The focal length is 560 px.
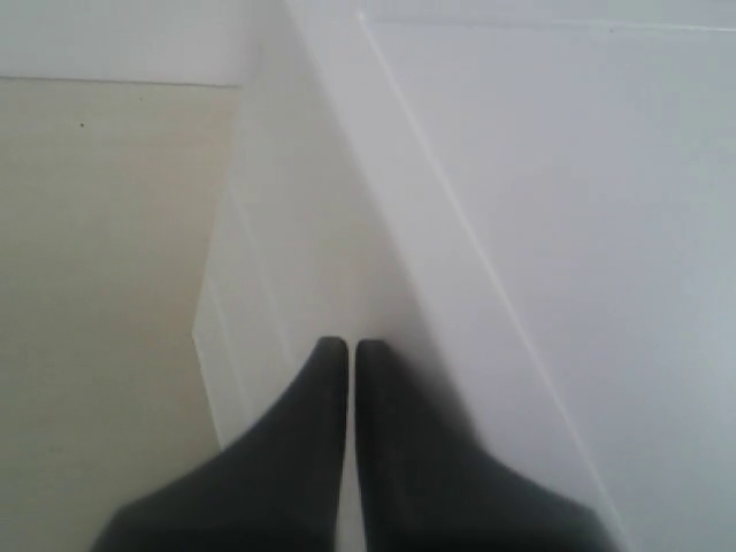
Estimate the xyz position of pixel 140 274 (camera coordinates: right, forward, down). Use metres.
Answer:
(-0.132, 0.333, 0.014)

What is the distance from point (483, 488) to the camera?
0.06 meters

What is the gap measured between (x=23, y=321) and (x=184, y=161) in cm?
14.7

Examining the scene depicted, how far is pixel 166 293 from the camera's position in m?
0.33

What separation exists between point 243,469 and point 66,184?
34.0 centimetres

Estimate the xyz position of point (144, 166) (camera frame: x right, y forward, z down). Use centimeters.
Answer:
(-14.8, 38.0, -5.6)

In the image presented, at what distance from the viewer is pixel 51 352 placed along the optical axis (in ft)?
0.96

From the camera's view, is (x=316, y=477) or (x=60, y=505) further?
(x=60, y=505)

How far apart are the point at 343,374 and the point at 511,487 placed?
0.04m

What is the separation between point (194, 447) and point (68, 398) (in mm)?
66

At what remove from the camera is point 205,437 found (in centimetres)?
29.3

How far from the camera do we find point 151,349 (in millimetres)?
309

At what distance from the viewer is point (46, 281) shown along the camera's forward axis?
1.028ft

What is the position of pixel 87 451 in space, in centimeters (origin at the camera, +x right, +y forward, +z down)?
(-13.2, 27.1, 9.5)

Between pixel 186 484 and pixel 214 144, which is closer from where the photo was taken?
pixel 186 484

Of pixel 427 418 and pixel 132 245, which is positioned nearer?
pixel 427 418

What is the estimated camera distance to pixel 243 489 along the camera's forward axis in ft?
0.20

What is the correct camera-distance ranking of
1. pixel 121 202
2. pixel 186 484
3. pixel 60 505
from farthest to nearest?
pixel 121 202, pixel 60 505, pixel 186 484

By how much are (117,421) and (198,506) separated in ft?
0.84

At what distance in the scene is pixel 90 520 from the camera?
0.839 feet

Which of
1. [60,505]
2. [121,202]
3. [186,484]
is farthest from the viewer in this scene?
[121,202]

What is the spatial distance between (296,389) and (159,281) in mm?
266

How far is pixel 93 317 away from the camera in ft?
1.01
